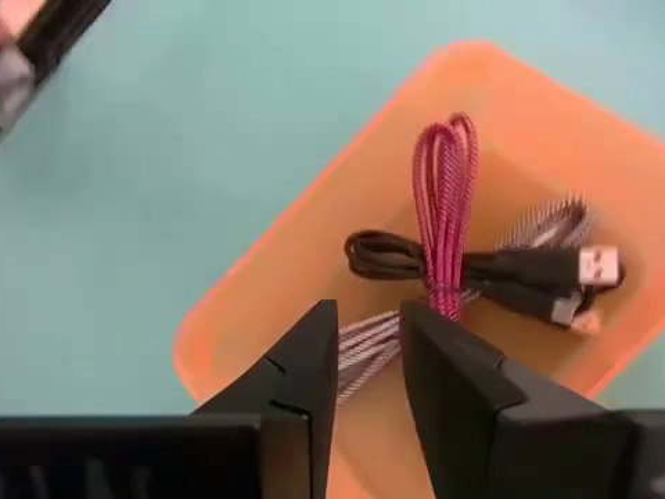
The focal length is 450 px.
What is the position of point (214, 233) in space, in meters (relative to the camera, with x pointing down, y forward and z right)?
(-0.011, 0.301, -0.078)

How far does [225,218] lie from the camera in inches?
11.88

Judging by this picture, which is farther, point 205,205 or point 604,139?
point 205,205

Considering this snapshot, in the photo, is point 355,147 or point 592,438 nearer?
point 592,438

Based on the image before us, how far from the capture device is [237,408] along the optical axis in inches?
2.37

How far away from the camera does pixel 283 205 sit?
288 mm

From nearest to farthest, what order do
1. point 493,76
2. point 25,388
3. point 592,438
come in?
point 592,438
point 493,76
point 25,388

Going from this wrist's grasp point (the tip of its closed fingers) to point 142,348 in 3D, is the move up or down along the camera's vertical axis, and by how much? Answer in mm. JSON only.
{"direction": "down", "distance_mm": 46}

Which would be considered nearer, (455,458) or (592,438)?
(592,438)

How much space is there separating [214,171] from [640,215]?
10.01 inches

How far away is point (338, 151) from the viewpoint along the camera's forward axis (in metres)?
0.285

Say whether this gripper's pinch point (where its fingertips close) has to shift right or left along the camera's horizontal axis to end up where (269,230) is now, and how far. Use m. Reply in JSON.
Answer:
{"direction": "left", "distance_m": 0.052}

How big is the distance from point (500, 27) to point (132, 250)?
0.928 ft

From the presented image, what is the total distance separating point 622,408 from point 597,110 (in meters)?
0.148

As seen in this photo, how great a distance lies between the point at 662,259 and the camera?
7.98 inches

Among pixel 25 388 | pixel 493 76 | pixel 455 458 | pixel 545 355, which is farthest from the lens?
pixel 25 388

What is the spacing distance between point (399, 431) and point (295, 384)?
0.175 meters

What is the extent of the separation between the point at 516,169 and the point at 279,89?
16.9cm

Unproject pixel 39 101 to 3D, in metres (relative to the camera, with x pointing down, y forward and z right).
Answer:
(-0.134, 0.413, -0.266)

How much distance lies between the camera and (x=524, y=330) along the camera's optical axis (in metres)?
0.215

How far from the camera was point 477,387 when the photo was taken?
6.4 cm

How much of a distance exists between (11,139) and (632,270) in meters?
0.491

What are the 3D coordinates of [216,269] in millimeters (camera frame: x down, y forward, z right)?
(13, 292, -74)

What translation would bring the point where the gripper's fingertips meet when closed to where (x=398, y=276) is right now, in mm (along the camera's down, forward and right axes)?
(-5, 113, 20)

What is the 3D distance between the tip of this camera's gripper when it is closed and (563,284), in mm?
117

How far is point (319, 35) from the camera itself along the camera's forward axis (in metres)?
0.318

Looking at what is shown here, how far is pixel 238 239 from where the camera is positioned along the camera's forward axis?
293 millimetres
